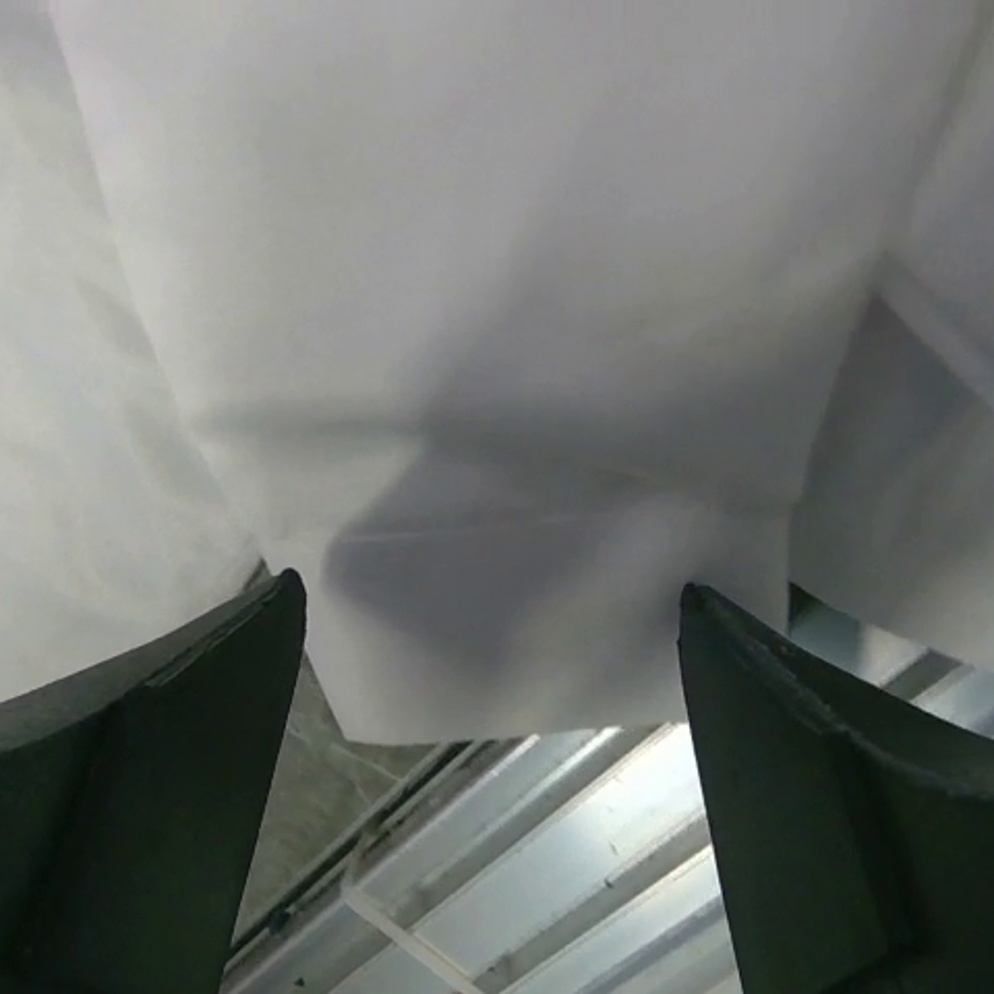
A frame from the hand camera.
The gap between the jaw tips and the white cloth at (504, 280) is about 2in.
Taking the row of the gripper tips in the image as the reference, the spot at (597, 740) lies below it.
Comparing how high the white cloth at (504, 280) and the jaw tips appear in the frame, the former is higher.
